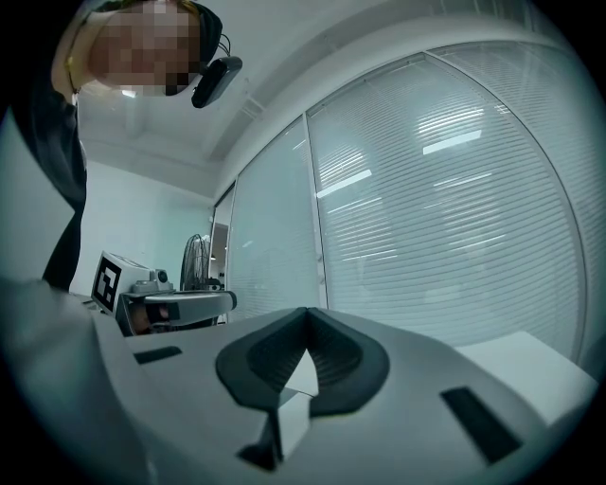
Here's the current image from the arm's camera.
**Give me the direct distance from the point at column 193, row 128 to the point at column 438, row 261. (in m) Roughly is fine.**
Straight line: 3.19 metres.

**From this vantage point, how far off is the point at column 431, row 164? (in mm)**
About 393 millimetres from the camera.

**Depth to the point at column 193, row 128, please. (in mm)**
Roughly 1614 millimetres from the viewpoint.

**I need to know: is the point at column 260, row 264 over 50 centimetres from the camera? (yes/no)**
yes

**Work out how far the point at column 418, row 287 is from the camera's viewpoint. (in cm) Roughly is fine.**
I'd say 38 centimetres.

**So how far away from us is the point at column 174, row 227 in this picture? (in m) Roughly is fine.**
The depth is 1.56 metres.

